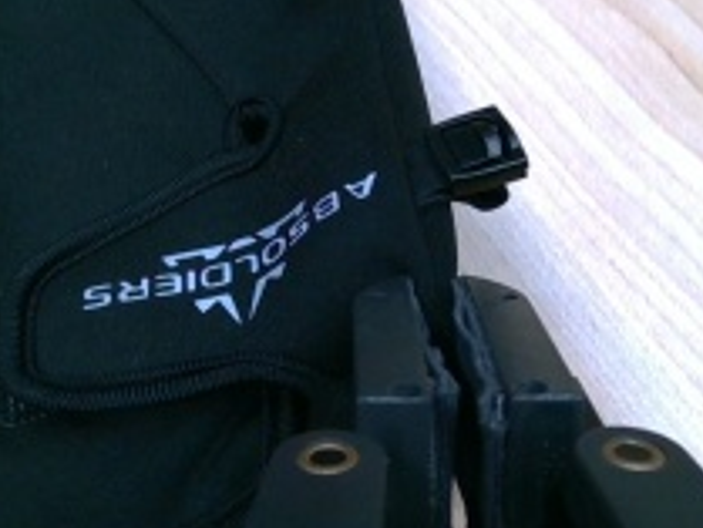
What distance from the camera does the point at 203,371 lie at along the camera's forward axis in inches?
3.85

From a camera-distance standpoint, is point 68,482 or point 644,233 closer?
point 68,482

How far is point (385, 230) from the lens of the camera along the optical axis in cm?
10.1

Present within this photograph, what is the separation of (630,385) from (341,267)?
9.3 centimetres

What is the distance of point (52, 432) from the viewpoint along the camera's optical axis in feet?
0.365

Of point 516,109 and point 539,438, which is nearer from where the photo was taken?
point 539,438

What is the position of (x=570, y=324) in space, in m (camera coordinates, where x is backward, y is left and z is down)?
(-0.166, -0.050, 0.014)

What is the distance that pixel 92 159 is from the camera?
0.397 ft

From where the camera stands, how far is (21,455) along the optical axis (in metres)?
0.113

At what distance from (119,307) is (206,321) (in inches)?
0.58

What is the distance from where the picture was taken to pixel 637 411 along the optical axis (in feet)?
0.524

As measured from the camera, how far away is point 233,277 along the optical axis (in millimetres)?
104

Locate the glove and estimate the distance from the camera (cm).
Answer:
(166,136), 11.8 cm

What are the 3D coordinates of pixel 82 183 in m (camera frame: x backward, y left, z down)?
(-0.120, 0.044, -0.013)

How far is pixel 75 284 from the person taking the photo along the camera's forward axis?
111 millimetres

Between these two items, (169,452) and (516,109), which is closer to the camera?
(169,452)

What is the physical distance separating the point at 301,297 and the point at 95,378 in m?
0.031

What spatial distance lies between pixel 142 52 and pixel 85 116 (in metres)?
0.014
